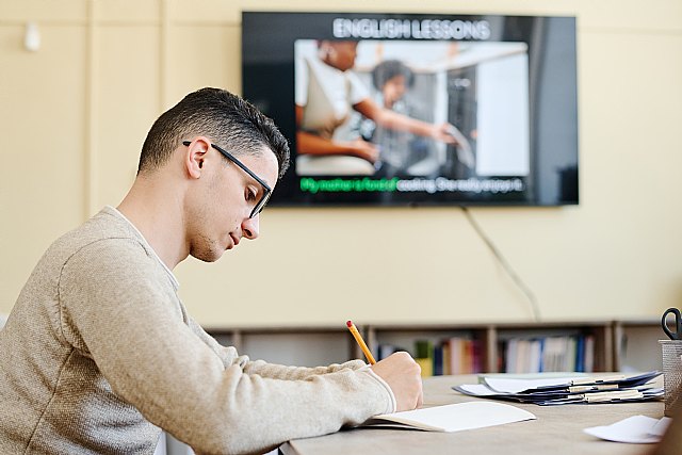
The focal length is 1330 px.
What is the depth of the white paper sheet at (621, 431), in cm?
138.4
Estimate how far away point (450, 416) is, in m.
1.49
